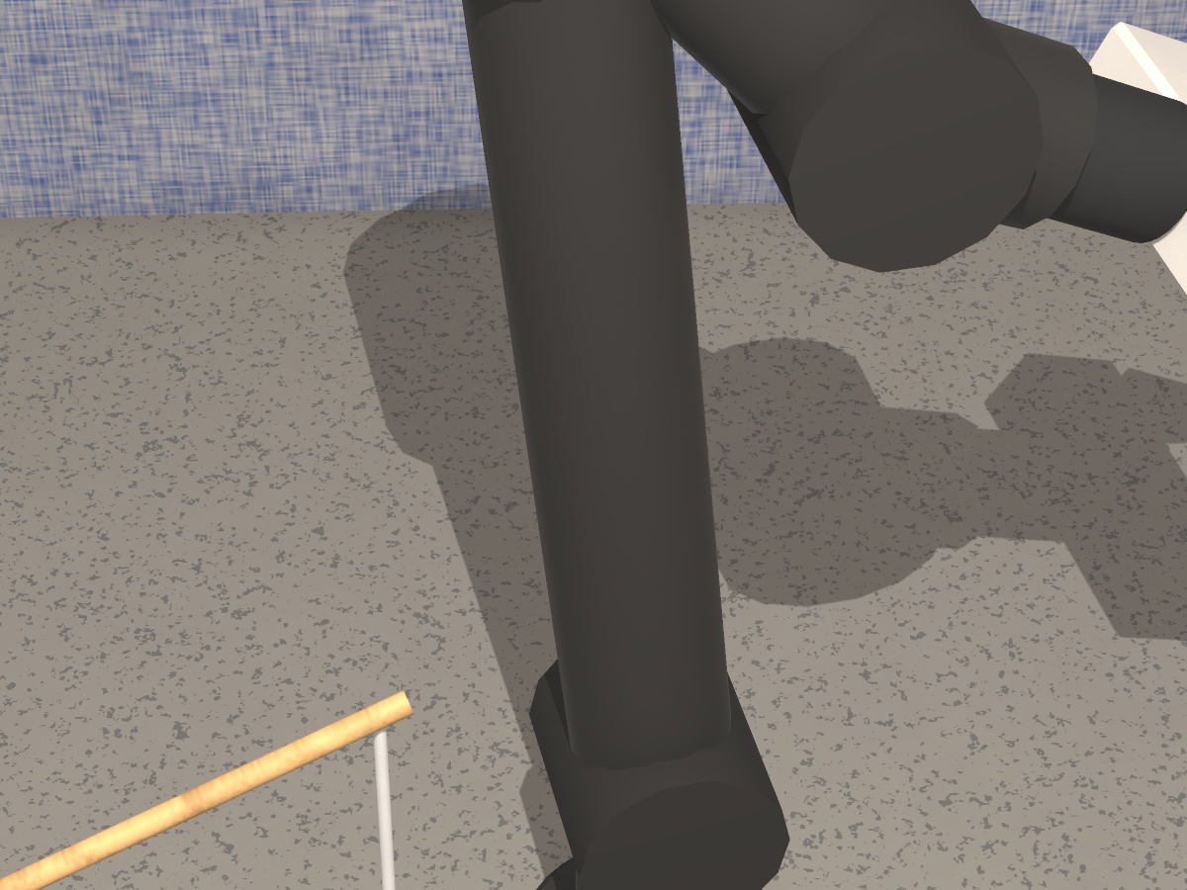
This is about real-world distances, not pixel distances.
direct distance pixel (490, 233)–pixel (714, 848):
0.7 m
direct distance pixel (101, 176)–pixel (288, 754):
1.0 m
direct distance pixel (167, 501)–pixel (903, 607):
0.4 m
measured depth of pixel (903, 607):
1.4 m
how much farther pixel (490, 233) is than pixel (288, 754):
1.0 m
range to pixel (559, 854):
1.2 m
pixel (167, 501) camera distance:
1.4 m
